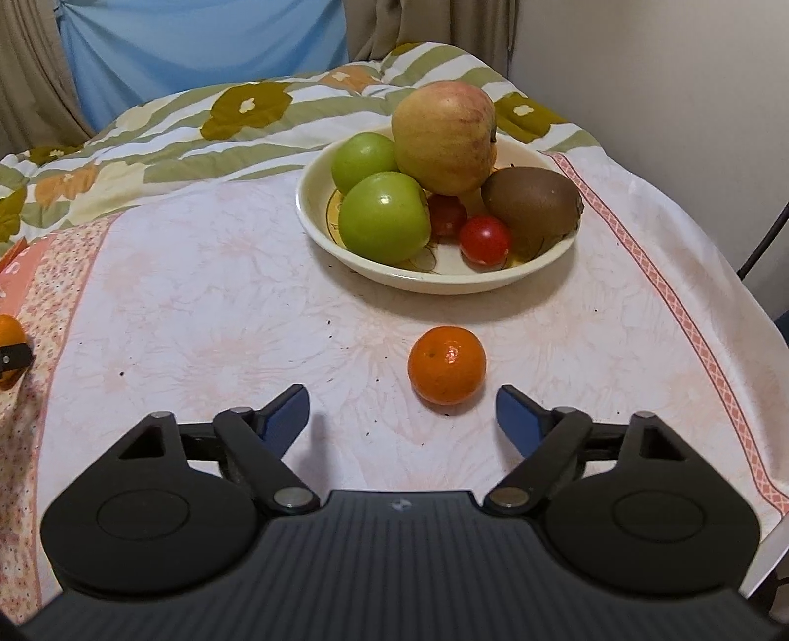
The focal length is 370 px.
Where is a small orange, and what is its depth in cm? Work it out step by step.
Location: (446, 366)
Edges: (447, 326), (447, 407)
Apparent size = 407 - 326 = 81 px
Real size ~ 3.8 cm
Depth = focal length * real size / apparent size = 370 * 3.8 / 81 = 17.4 cm
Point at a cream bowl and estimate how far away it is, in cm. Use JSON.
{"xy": [394, 275], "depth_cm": 18.6}
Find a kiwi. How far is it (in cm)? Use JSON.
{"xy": [530, 210], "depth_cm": 19.8}
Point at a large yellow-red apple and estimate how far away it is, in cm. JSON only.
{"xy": [444, 138], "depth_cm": 18.2}
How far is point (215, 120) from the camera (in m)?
0.775
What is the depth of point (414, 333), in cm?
20.4
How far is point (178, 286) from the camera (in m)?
0.226
